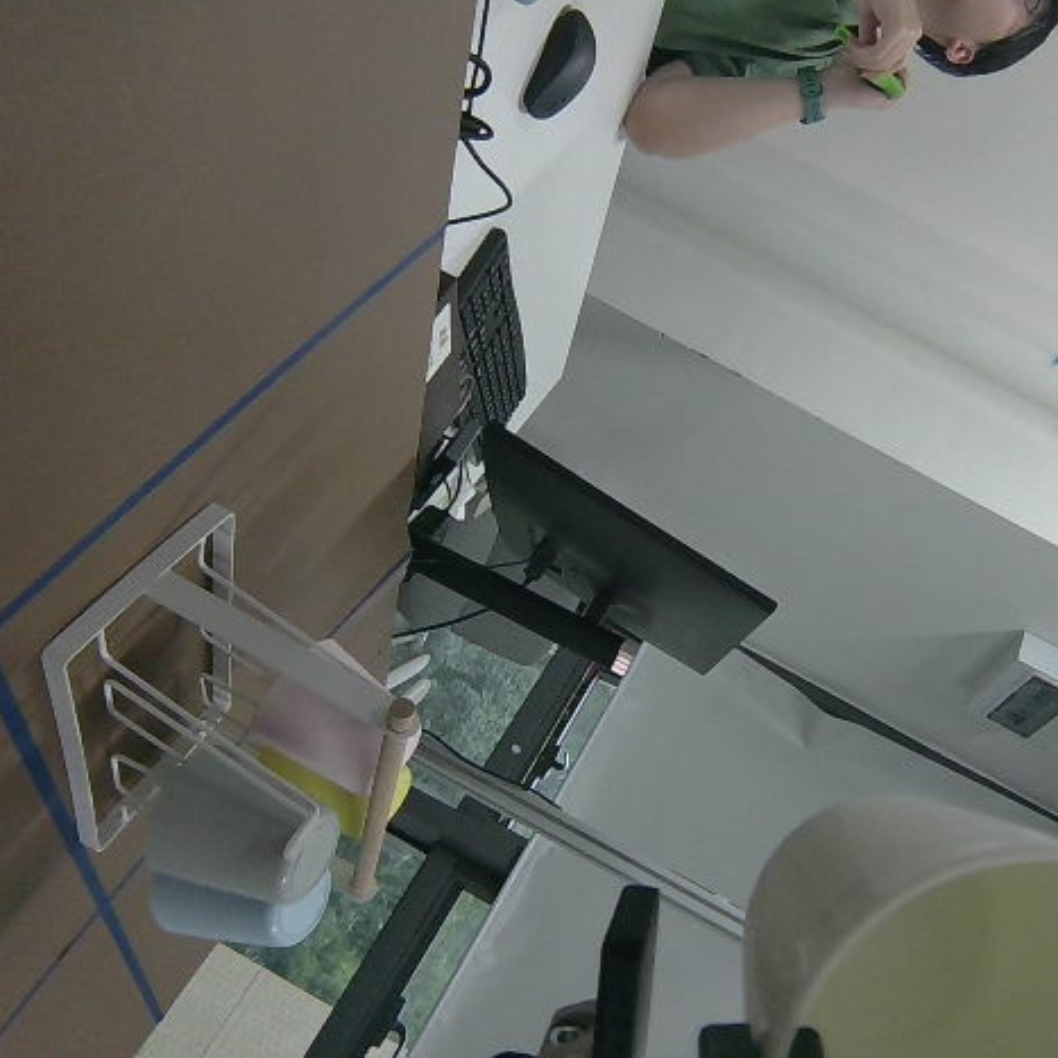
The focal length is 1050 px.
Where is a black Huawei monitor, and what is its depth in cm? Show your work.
Position in the image: (671, 599)
Edges: (487, 482), (737, 642)
Apparent span = √((737 − 487)² + (642 − 482)²) = 297 px
Actual span ≈ 31.3 cm
Distance = focal length × actual span ÷ apparent span = 1050 × 31.3 ÷ 297 = 110.7 cm
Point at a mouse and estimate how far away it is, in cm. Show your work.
Position in the image: (565, 60)
Edges: (538, 116), (586, 21)
Apparent span = √((586 − 538)² + (116 − 21)²) = 106 px
Actual span ≈ 9.9 cm
Distance = focal length × actual span ÷ apparent span = 1050 × 9.9 ÷ 106 = 98.1 cm
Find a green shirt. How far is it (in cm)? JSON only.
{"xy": [732, 21], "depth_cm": 135.0}
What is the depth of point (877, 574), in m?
2.634
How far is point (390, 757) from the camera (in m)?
0.588
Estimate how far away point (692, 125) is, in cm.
135.0
